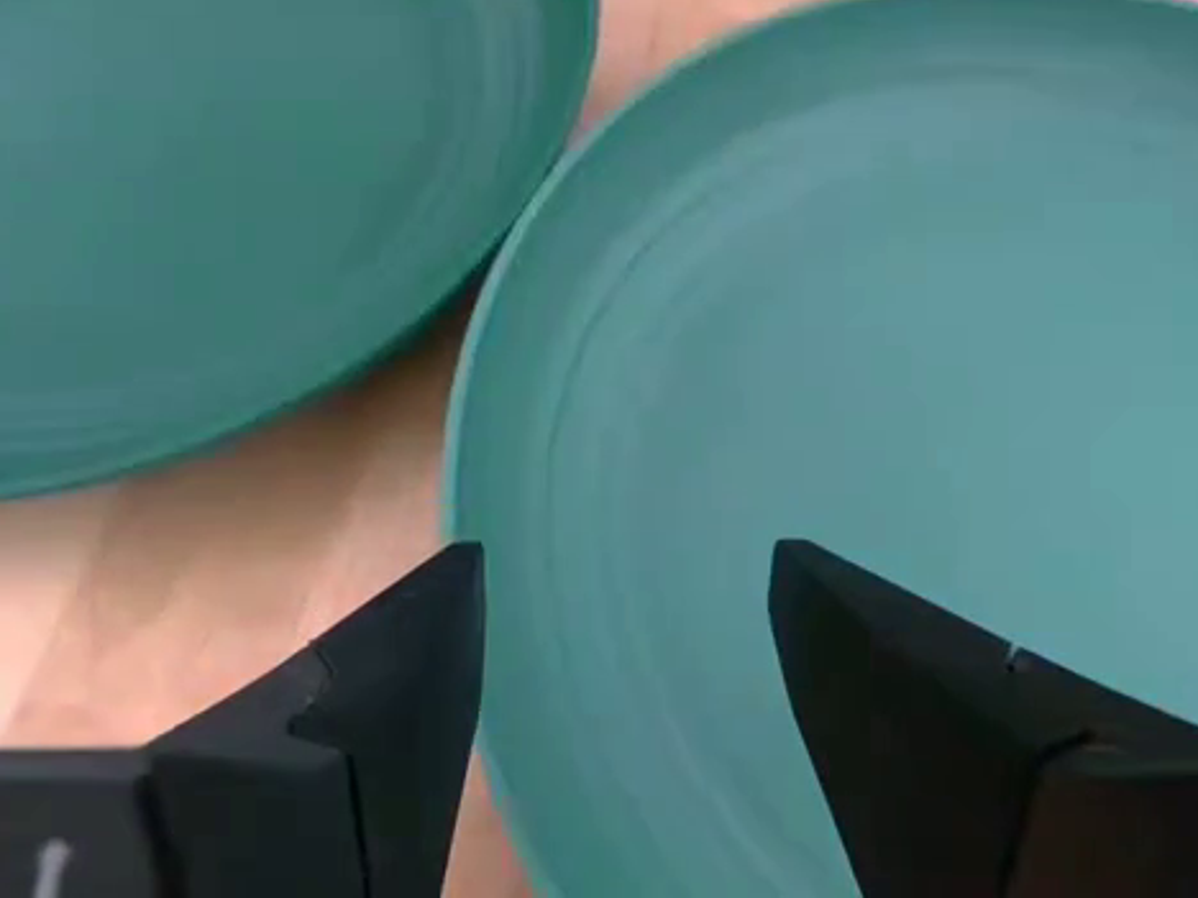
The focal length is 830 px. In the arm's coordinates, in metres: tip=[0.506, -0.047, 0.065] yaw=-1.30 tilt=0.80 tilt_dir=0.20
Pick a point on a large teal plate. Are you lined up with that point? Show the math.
Large teal plate: pixel (920, 305)
Spot straight below the gripper: (588, 665)
Offset right in the picture ≈ 0.080 m
Offset up in the picture ≈ 0.084 m
Picture right, in the arm's axes = (cos(yaw), sin(yaw)) = (cos(-1.30), sin(-1.30)) = (0.267, -0.964)
Picture up, in the arm's axes = (-sin(yaw), cos(yaw)) = (0.964, 0.267)
Move = offset right × picture right + offset up × picture up = 0.080 × (0.267, -0.964) + 0.084 × (0.964, 0.267) = (0.102, -0.055) m
Goal = tip + move = (0.506, -0.047) + (0.102, -0.055) = (0.608, -0.102) m
Length of the move = √(0.102² + (-0.055)²) = 0.116 m
Lined up (within 0.02 m)? 0.116 ≥ 0.02, so no
